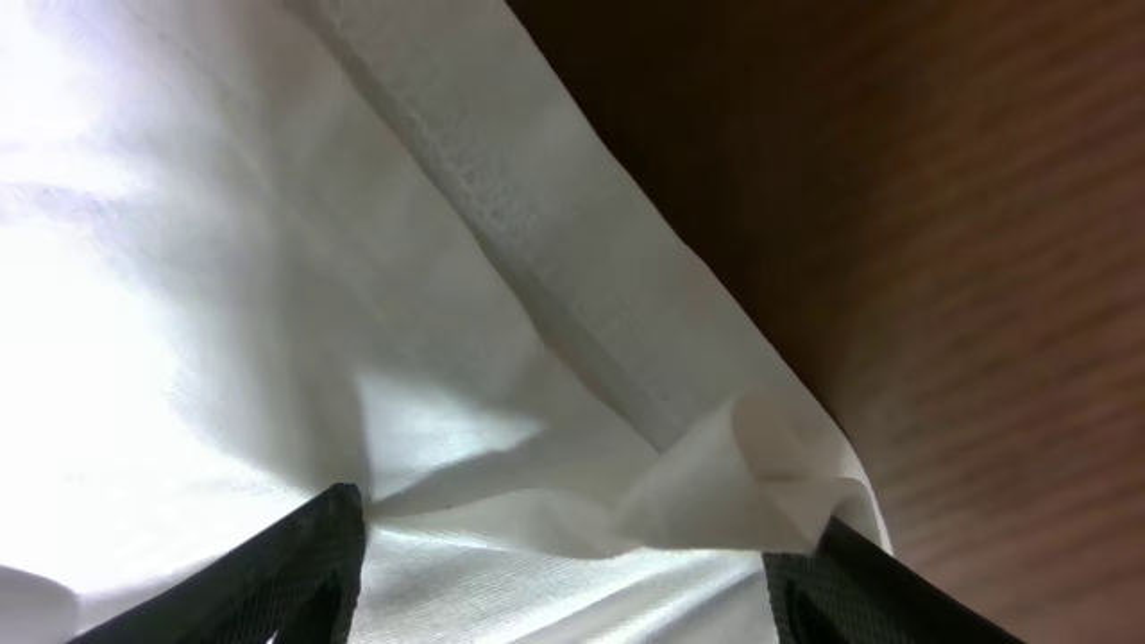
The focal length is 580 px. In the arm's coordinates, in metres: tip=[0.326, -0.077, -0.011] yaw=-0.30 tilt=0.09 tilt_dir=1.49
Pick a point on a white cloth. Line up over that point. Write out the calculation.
White cloth: pixel (351, 279)
Spot straight below the gripper: (566, 524)
Offset right in the picture ≈ -0.032 m
Offset up in the picture ≈ 0.041 m
Picture right, in the arm's axes = (cos(yaw), sin(yaw)) = (cos(-0.30), sin(-0.30)) = (0.955, -0.296)
Picture up, in the arm's axes = (-sin(yaw), cos(yaw)) = (0.296, 0.955)
Move = offset right × picture right + offset up × picture up = -0.032 × (0.955, -0.296) + 0.041 × (0.296, 0.955) = (-0.018, 0.049) m
Goal = tip + move = (0.326, -0.077) + (-0.018, 0.049) = (0.308, -0.028) m
Distance to move = √((-0.018)² + 0.049²) = 0.052 m
Already lined up (within 0.02 m)? 0.052 ≥ 0.02, so no
